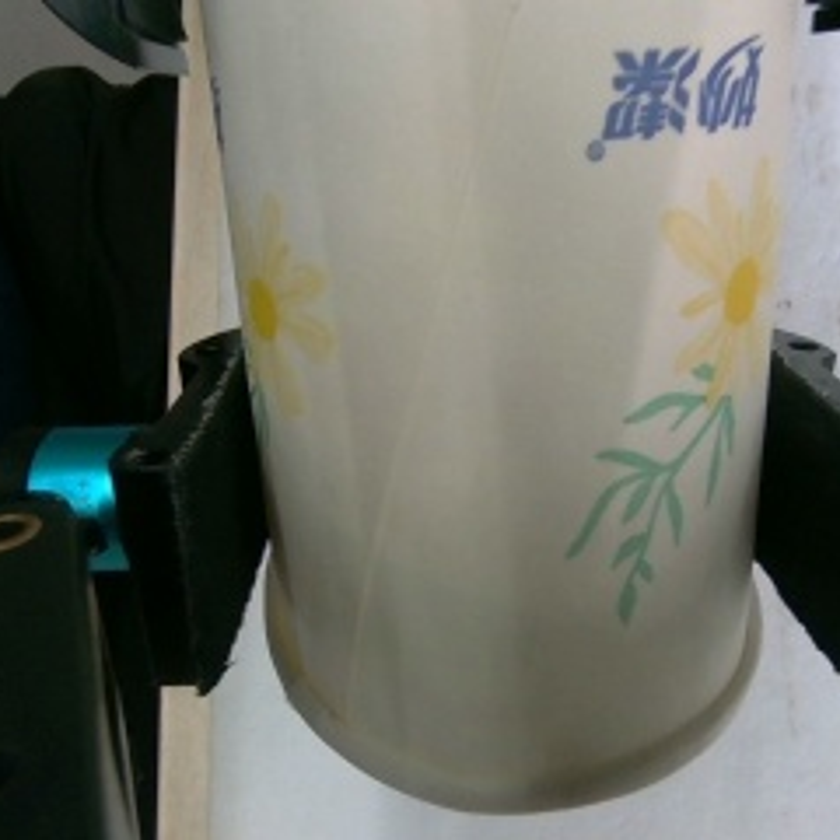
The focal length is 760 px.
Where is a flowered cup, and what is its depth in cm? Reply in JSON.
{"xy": [502, 404], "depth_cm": 7.2}
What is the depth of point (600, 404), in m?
0.072
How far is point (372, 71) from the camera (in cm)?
6.3
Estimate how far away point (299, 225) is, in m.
0.071
